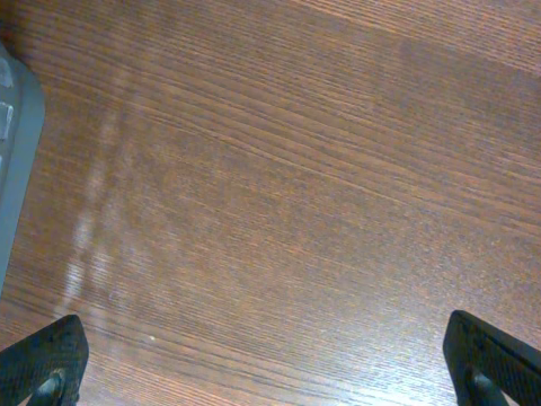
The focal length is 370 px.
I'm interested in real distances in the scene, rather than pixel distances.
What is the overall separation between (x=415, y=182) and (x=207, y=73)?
0.163m

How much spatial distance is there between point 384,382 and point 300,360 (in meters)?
0.062

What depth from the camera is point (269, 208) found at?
0.260 metres

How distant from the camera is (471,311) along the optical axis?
25.4 centimetres

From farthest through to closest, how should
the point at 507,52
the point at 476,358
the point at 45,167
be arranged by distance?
the point at 45,167, the point at 507,52, the point at 476,358

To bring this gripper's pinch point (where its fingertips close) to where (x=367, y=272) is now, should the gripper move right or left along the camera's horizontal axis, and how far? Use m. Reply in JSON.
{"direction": "right", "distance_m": 0.070}

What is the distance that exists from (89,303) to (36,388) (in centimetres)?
21.8

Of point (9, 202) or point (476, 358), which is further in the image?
point (9, 202)

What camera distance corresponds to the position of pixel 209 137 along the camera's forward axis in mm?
260

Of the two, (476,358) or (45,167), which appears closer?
(476,358)

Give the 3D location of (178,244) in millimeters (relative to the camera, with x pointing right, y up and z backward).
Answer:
(-67, -30, -265)

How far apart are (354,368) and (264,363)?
65 mm

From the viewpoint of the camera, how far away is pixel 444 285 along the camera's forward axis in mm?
255

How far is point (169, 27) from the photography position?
0.844ft

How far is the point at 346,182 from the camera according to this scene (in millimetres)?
255

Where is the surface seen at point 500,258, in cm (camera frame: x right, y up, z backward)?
(15.9, -3.8, -25.1)

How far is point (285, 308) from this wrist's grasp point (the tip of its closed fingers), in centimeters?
17.3

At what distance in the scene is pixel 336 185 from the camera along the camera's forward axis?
0.256m

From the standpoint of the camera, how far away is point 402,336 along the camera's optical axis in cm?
25.9

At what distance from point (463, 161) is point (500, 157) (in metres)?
0.025

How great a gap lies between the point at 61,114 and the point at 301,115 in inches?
6.90

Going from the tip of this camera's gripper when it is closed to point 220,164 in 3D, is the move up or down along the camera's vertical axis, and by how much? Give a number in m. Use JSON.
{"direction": "up", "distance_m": 0.061}

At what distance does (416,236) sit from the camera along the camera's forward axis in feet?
0.834

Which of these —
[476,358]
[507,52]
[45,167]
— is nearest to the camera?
[476,358]

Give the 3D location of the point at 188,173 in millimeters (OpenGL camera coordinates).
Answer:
(-59, 21, -262)

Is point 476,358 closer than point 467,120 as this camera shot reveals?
Yes

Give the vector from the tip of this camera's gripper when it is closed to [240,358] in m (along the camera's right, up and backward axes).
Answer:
(-0.020, -0.080, -0.172)
